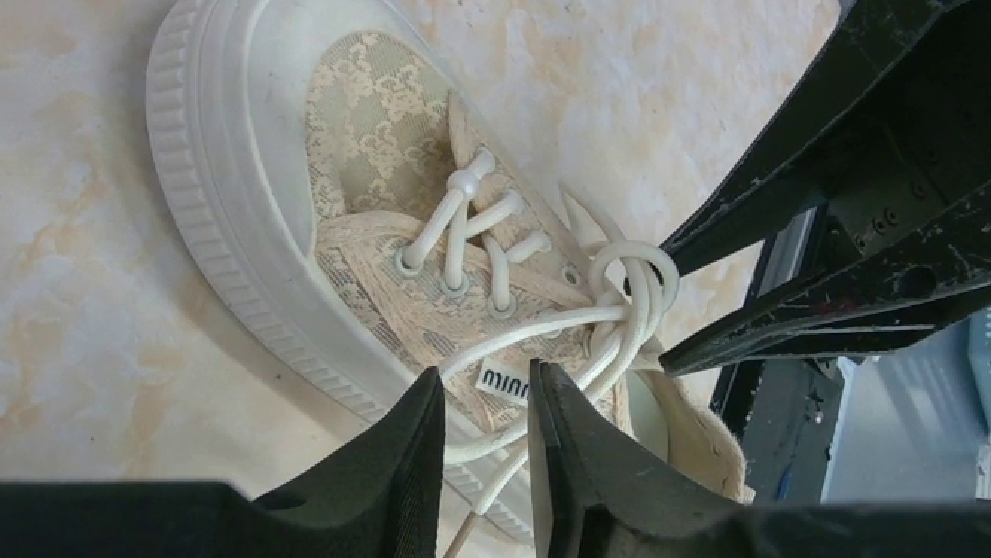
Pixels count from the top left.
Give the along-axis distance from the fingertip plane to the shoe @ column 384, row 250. about 4.5 centimetres
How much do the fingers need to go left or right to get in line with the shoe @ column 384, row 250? 3.1 centimetres left
